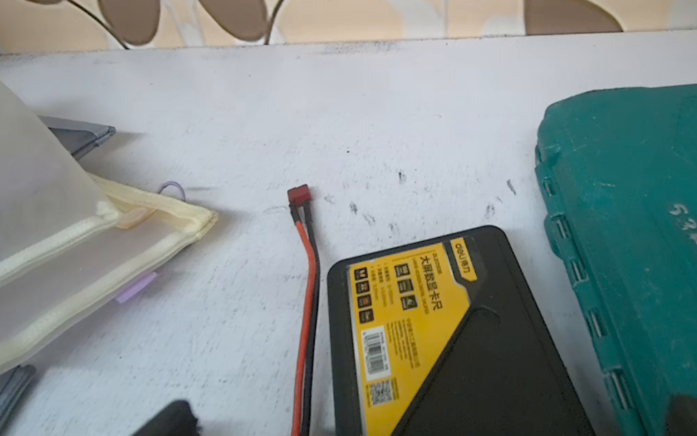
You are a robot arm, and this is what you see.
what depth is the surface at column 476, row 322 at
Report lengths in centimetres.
The camera is 19.1 cm from the surface at column 476, row 322.
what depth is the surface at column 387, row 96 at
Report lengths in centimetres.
The camera is 37.7 cm from the surface at column 387, row 96.
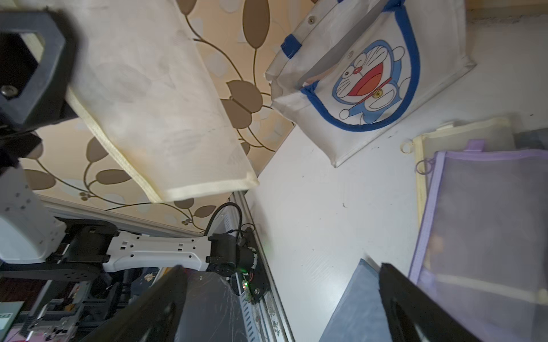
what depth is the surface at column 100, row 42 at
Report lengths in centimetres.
The camera is 13.1 cm from the surface at column 100, row 42.
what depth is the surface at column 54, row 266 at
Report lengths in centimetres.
The camera is 33.9 cm from the surface at column 54, row 266.
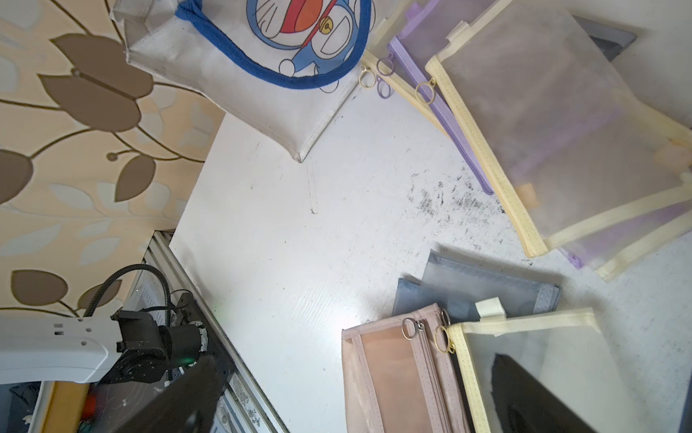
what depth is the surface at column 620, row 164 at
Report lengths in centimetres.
The camera is 24.0 cm from the surface at column 620, row 164.
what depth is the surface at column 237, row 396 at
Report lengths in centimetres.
The camera is 44.3 cm from the surface at column 237, row 396.
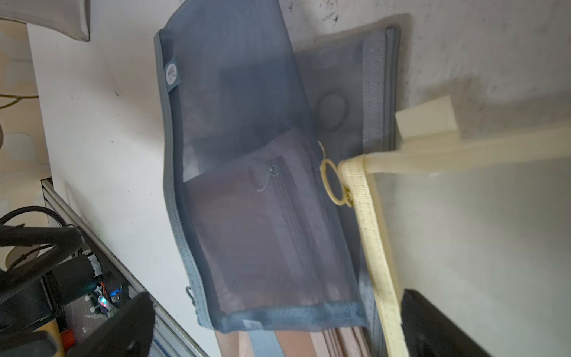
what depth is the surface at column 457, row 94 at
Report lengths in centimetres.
The camera is 12.0 cm from the surface at column 457, row 94.
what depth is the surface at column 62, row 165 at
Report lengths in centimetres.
The camera is 48.4 cm from the surface at column 62, row 165.
